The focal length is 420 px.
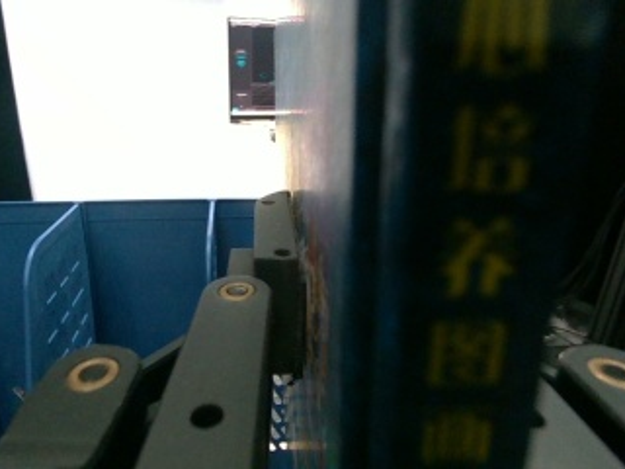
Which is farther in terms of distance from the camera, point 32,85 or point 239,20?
point 239,20

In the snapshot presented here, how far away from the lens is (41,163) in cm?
132.4

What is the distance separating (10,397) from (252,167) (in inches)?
55.41

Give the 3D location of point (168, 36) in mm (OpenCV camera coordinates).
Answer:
(-476, -658, 1362)

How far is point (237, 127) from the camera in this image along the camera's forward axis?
61.37 inches

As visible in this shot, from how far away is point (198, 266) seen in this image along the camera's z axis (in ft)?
0.919

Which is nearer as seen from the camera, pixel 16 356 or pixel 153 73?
pixel 16 356

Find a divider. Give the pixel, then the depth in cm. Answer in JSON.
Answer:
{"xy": [53, 294], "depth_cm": 21.0}

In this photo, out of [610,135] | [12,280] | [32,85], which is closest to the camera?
[12,280]

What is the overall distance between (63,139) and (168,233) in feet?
4.332

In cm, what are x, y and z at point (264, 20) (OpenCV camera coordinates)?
(-16.9, -75.1, 146.8)

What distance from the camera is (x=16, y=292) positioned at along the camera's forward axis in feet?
0.859

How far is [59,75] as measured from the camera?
125.9 centimetres

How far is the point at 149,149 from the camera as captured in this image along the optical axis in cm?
145.1

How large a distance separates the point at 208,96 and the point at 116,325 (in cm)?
133.5

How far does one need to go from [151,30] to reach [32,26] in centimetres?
34.5

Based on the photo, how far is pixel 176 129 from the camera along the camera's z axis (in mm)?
1468

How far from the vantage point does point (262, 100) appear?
1.571m
